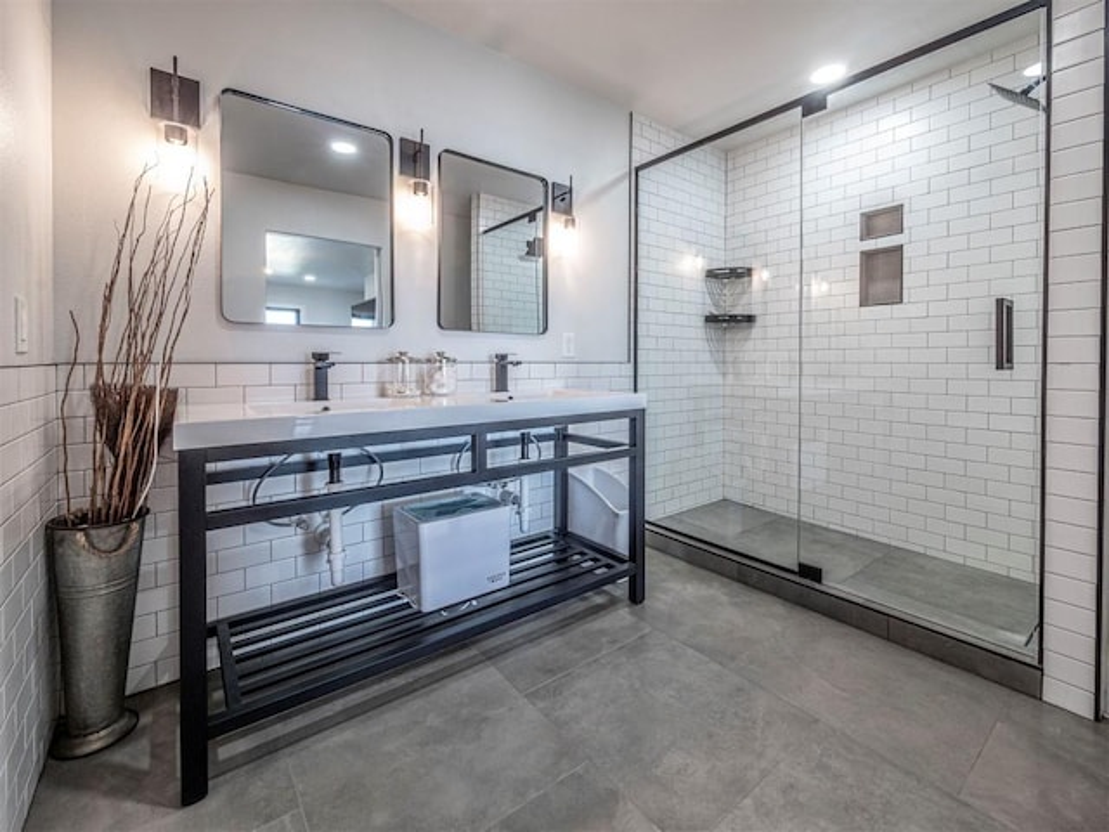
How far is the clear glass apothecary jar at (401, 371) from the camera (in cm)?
225.4
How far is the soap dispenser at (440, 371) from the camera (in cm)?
234.0
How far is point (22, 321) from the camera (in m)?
1.274
